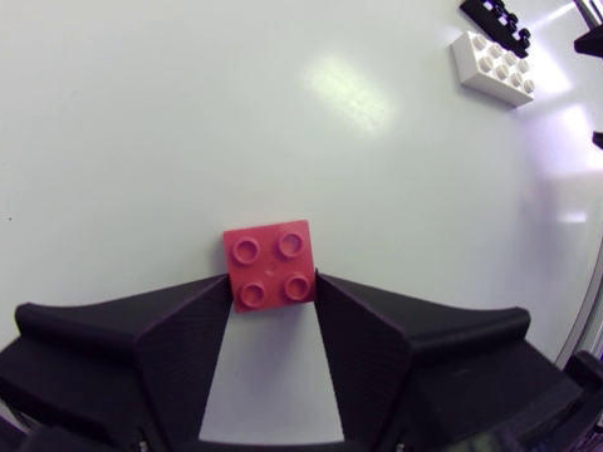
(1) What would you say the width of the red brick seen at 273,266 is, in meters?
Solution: A gripper closing on the red brick seen at 273,266 needs an opening of about 0.030m.
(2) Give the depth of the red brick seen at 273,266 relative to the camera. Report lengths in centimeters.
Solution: The distance from the camera to the red brick seen at 273,266 is 9.7cm.
